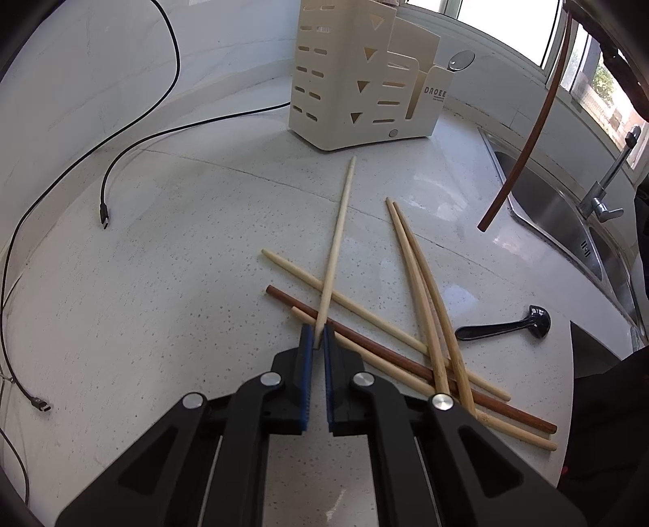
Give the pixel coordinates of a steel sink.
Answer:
(567, 219)

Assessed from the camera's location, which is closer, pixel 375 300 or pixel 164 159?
pixel 375 300

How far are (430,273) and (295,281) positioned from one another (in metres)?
0.09

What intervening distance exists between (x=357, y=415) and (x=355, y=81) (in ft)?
0.80

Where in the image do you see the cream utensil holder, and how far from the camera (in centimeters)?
(357, 80), 17.6 centimeters

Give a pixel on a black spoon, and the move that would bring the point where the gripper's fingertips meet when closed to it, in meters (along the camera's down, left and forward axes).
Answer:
(507, 326), offset (0.006, -0.141, 0.016)

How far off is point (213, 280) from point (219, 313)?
2.4cm

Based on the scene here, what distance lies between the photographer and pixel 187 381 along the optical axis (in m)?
0.11

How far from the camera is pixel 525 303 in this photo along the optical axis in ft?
0.54

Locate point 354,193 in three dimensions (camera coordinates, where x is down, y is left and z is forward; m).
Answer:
(-0.067, -0.029, 0.206)

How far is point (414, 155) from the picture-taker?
0.27 meters

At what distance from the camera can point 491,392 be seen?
0.396ft

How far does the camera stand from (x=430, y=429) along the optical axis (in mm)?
58

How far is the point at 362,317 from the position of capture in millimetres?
144

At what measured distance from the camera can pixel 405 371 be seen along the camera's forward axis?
0.13 metres

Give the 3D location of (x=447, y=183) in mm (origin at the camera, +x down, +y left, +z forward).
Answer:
(-102, -145, 245)

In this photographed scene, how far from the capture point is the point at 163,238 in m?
0.16

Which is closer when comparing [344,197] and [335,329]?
[335,329]

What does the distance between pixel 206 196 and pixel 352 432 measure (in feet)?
0.64

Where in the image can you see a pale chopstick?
(339, 239)

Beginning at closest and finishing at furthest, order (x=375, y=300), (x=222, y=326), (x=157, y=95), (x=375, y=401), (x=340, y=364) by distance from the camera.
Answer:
1. (x=375, y=401)
2. (x=340, y=364)
3. (x=222, y=326)
4. (x=375, y=300)
5. (x=157, y=95)
